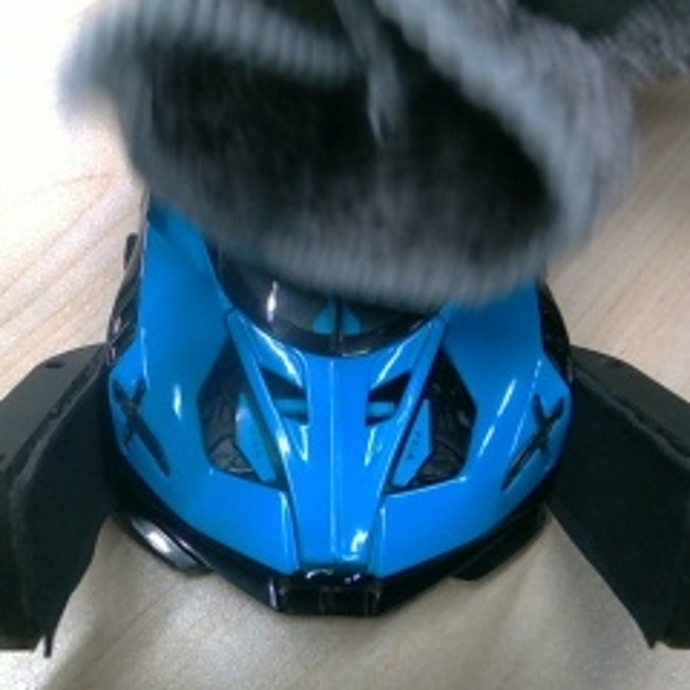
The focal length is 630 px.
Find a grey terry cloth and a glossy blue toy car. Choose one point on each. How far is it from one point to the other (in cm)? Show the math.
Grey terry cloth: pixel (383, 139), depth ≈ 6.7 cm
Glossy blue toy car: pixel (337, 426), depth ≈ 7.8 cm
Offset in the image plane ≈ 3.2 cm
Depth offset = 7.8 - 6.7 = 1.1 cm
Total distance = sqrt(offset in the image plane^2 + depth offset^2) = sqrt(3.2^2 + 1.1^2) = 3.4 cm
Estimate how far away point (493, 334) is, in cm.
8.2
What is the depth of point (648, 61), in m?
0.103
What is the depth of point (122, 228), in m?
0.132
